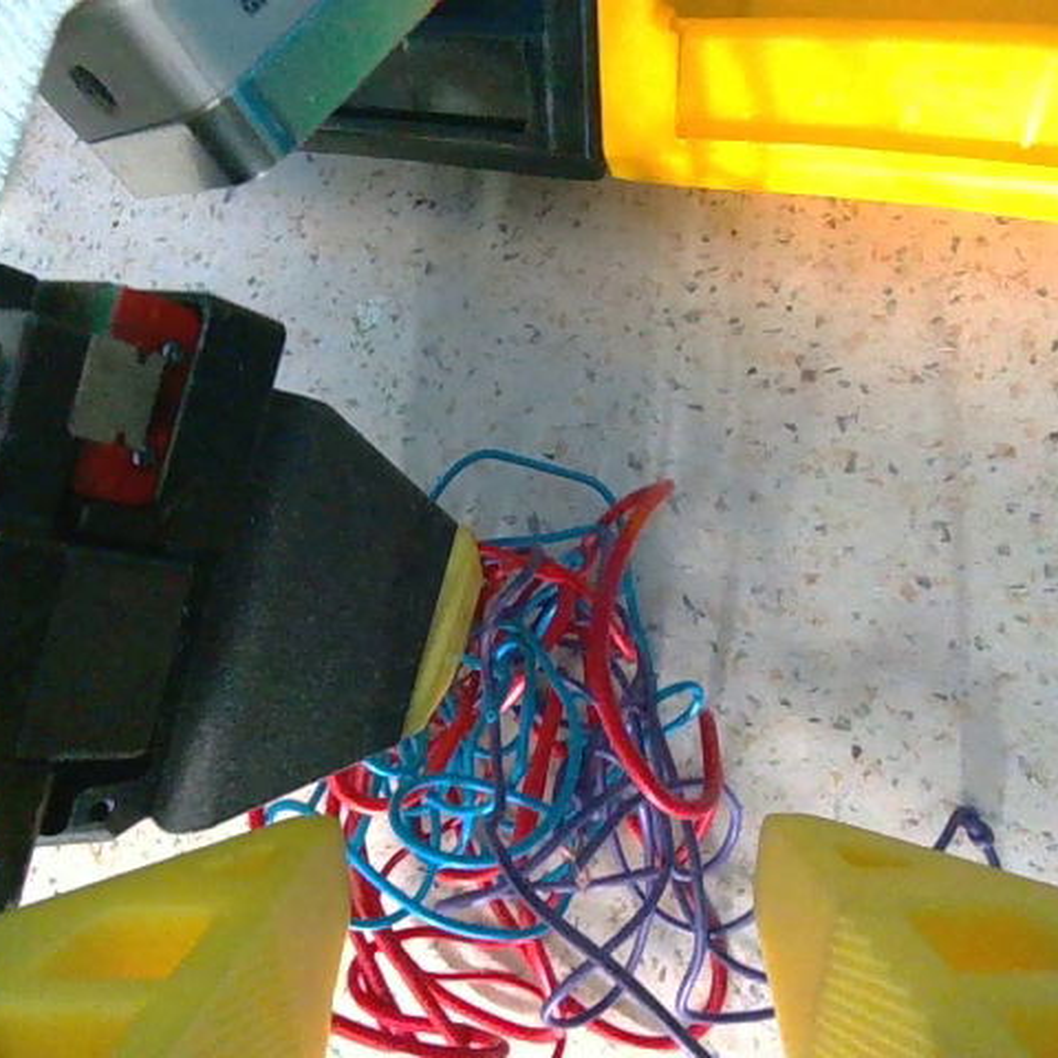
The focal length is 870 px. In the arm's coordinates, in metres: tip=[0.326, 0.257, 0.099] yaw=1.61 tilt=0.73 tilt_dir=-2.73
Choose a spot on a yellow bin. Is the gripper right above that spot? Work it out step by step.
Yellow bin: at (931, 102)
Where the gripper would land: (670, 800)
Gap right in the image ≈ 0.054 m
Gap up in the image ≈ 0.114 m
Image right, in the arm's axes = (cos(yaw), sin(yaw)) = (cos(1.61), sin(1.61)) = (-0.039, 0.999)
Image up, in the arm's axes = (-sin(yaw), cos(yaw)) = (-0.999, -0.039)
Move = gap right · image right + gap up · image up = 0.054 · (-0.039, 0.999) + 0.114 · (-0.999, -0.039) = (-0.116, 0.050) m
New position = tip + move = (0.326, 0.257) + (-0.116, 0.050) = (0.210, 0.307) m
Length of the move = √((-0.116)² + 0.050²) = 0.126 m
Lined up (within 0.02 m)? 0.126 ≥ 0.02, so no
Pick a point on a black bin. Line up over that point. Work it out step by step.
Black bin: at (468, 111)
Where the gripper would land: (670, 800)
Gap right in the image ≈ -0.032 m
Gap up in the image ≈ 0.138 m
Image right, in the arm's axes = (cos(yaw), sin(yaw)) = (cos(1.61), sin(1.61)) = (-0.039, 0.999)
Image up, in the arm's axes = (-sin(yaw), cos(yaw)) = (-0.999, -0.039)
Move = gap right · image right + gap up · image up = -0.032 · (-0.039, 0.999) + 0.138 · (-0.999, -0.039) = (-0.137, -0.037) m
New position = tip + move = (0.326, 0.257) + (-0.137, -0.037) = (0.189, 0.220) m
Length of the move = √((-0.137)² + (-0.037)²) = 0.142 m
Lined up before the move (within 0.02 m)? 0.142 ≥ 0.02, so no
